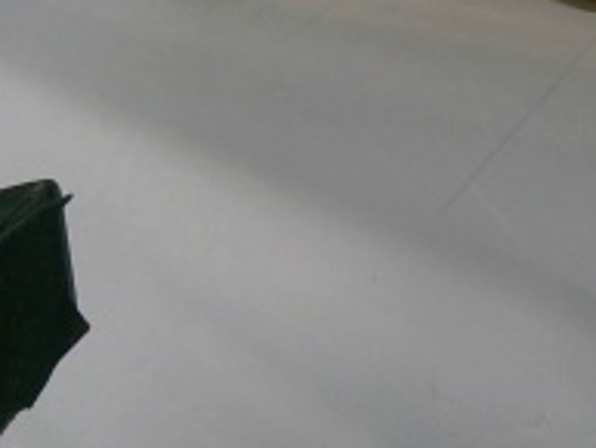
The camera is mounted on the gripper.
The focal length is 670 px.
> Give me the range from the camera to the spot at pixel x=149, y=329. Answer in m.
0.186
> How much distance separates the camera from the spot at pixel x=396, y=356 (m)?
0.162
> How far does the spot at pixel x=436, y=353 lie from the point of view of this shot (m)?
0.160
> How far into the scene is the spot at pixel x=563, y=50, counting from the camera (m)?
0.240
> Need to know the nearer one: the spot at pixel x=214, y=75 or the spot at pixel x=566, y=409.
spot at pixel x=566, y=409
